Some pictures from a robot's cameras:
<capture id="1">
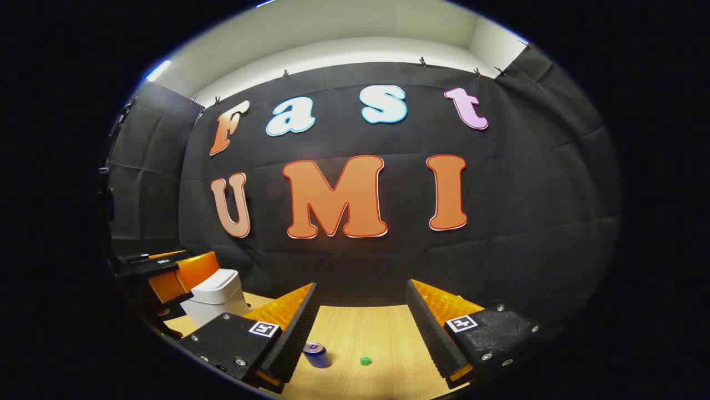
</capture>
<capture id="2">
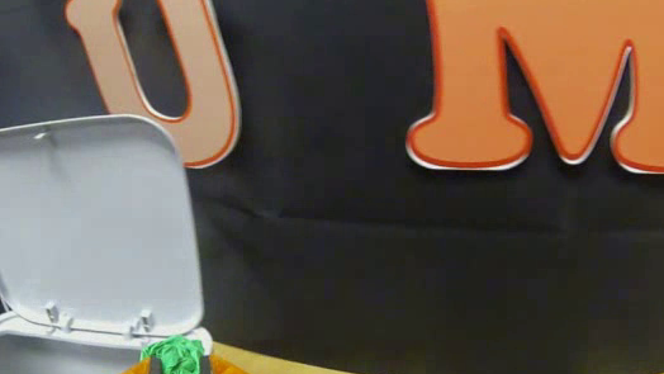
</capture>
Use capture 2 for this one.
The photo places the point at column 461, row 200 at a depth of 0.398 m.
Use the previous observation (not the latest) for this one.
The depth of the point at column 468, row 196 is 0.549 m.
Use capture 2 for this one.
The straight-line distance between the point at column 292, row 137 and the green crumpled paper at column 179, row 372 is 0.335 m.
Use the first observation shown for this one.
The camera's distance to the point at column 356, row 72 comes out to 0.663 m.
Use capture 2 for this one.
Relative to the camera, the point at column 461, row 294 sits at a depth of 0.436 m.
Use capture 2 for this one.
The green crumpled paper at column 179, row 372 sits 0.124 m from the camera.
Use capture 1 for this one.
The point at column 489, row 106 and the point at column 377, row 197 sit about 0.788 m from each other.
